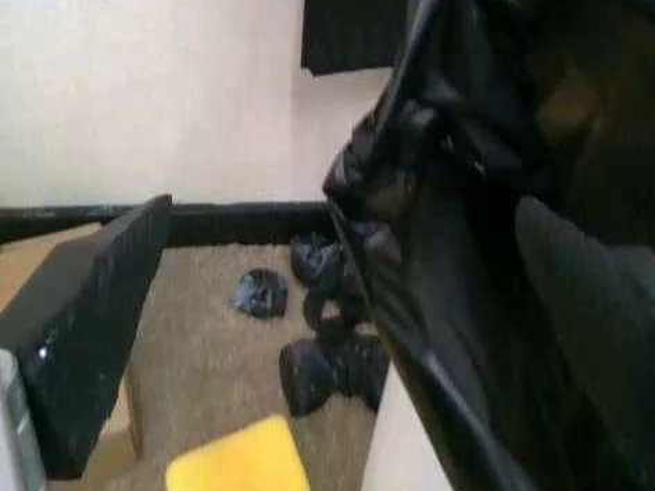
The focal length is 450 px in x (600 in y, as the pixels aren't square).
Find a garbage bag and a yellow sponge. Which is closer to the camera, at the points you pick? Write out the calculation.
Garbage bag: pixel (530, 32), depth ~ 21.0 cm
Yellow sponge: pixel (247, 469), depth ~ 39.2 cm
Compare the depths: 21.0 < 39.2
Closer: garbage bag
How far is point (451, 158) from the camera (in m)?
0.23
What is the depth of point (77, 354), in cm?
8.1
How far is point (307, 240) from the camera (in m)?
0.57
